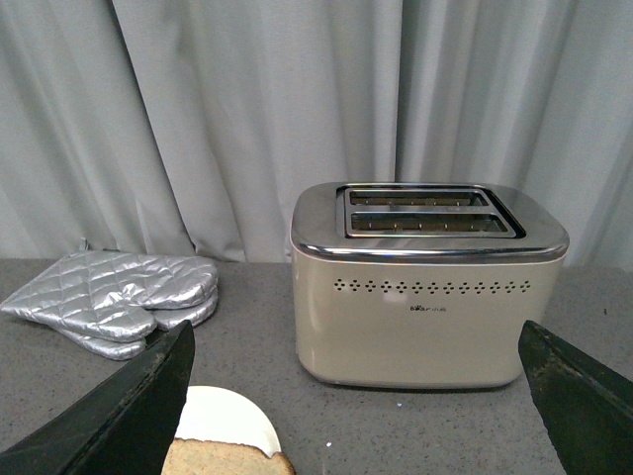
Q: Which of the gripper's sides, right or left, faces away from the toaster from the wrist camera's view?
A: left
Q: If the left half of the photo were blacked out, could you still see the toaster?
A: yes
